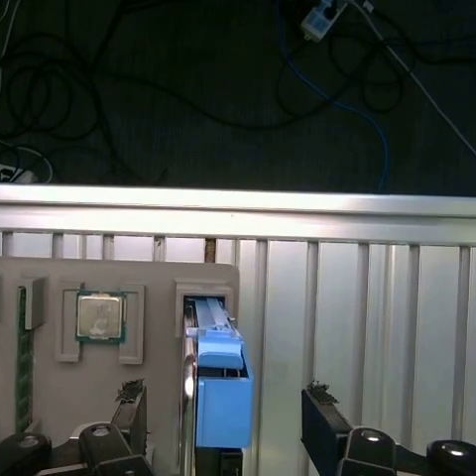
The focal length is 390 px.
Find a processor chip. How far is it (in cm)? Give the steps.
Location: (100, 309)
Endpoints: (99, 339), (101, 292)
Size in the image = √((101 - 99)² + (339 - 292)²) = 47 px
Real size ≈ 3.4 cm
Depth = focal length · real size / size in the image = 390 · 3.4 / 47 = 28.2 cm
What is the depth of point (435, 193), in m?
1.104
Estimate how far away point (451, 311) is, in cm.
30.2
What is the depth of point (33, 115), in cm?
112.4
